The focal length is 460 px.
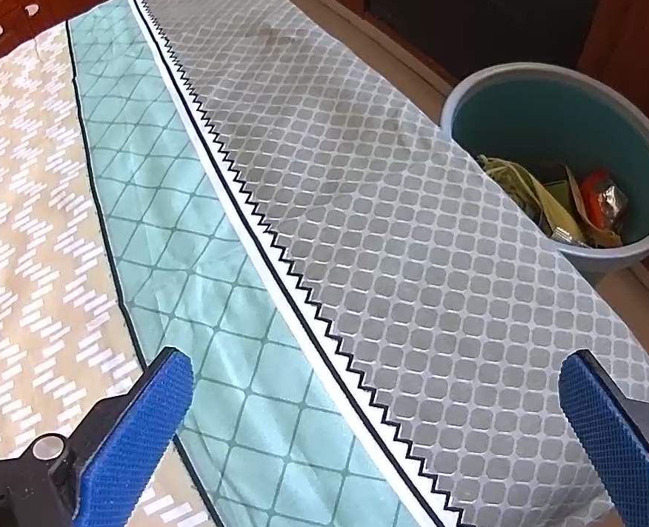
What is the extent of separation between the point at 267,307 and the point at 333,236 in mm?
54

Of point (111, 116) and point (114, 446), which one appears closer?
point (114, 446)

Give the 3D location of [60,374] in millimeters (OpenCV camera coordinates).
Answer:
(-149, 64, 219)

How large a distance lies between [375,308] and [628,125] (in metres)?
0.359

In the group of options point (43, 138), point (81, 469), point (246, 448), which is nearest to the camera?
point (81, 469)

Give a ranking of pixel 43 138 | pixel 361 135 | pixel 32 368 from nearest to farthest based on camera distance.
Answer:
pixel 32 368 < pixel 361 135 < pixel 43 138

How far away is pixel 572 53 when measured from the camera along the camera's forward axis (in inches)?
22.79

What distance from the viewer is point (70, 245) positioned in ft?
0.863

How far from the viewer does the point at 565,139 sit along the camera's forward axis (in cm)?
44.8

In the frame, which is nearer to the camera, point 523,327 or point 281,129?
point 523,327

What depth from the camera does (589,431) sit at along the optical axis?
88 millimetres

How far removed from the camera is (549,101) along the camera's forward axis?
1.384ft

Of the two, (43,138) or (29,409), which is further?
(43,138)

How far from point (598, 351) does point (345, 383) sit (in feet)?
0.434

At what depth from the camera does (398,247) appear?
242mm

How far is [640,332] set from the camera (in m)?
0.661

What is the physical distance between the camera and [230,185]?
276 millimetres

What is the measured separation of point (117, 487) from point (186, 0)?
0.476 m

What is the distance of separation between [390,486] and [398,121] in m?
0.223

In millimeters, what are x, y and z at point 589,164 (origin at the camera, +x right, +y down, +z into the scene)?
(299, -110, 445)

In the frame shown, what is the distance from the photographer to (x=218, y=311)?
231 mm

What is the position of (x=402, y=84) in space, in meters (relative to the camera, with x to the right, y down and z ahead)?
(0.180, -0.422, 1.005)
